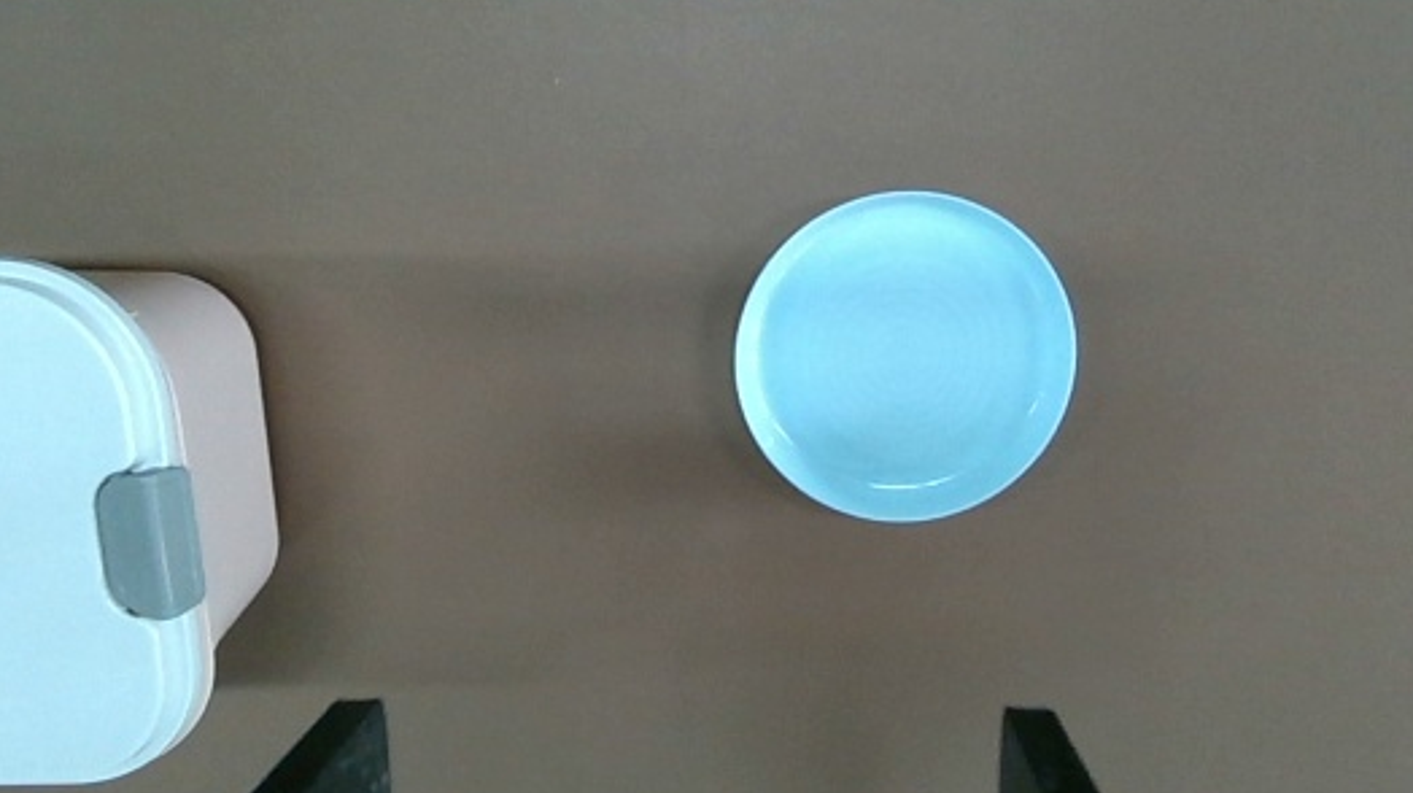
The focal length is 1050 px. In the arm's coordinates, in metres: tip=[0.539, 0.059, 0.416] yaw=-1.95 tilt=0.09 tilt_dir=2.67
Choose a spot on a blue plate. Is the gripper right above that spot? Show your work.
Blue plate: pixel (907, 335)
Spot straight below the gripper: (750, 305)
Error right in the image ≈ 0.086 m
Error up in the image ≈ -0.019 m
Image right, in the arm's axes = (cos(yaw), sin(yaw)) = (cos(-1.95), sin(-1.95)) = (-0.370, -0.929)
Image up, in the arm's axes = (-sin(yaw), cos(yaw)) = (0.929, -0.370)
Move = error right * image right + error up * image up = 0.086 * (-0.370, -0.929) + (-0.019) * (0.929, -0.370) = (-0.049, -0.073) m
Target = tip + move = (0.539, 0.059) + (-0.049, -0.073) = (0.490, -0.014) m
Length of the move = sqrt((-0.049)^2 + (-0.073)^2) = 0.088 m
Lined up (within 0.02 m)? 0.088 >= 0.02, so no
